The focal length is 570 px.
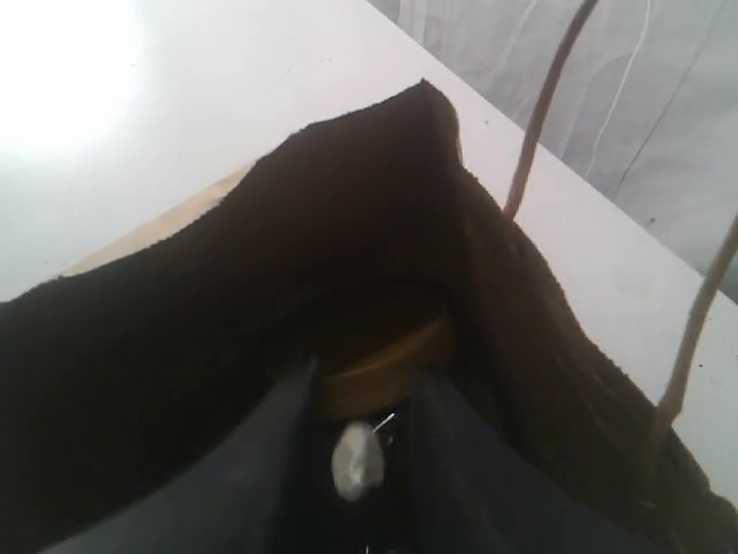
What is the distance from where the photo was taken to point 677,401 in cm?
40.3

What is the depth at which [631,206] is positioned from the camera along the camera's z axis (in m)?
0.607

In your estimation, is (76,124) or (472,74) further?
(472,74)

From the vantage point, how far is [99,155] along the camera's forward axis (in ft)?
1.817

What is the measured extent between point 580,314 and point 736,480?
5.65 inches

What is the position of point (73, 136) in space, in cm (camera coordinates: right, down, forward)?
(-29.2, -11.3, 56.9)

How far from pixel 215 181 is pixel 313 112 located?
13.1 centimetres

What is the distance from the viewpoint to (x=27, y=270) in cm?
47.5

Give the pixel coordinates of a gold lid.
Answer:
(386, 352)

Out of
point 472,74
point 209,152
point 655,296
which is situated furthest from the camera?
point 472,74

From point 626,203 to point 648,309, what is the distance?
0.648 ft

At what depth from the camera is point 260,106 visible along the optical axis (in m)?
0.596

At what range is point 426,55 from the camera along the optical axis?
2.119 feet

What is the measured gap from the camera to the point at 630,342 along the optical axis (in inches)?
16.94

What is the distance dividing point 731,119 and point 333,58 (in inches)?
15.60

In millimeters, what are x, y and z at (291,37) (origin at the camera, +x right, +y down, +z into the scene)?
(-90, -251, 671)

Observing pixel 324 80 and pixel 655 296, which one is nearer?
pixel 655 296

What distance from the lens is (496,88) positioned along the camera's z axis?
717mm
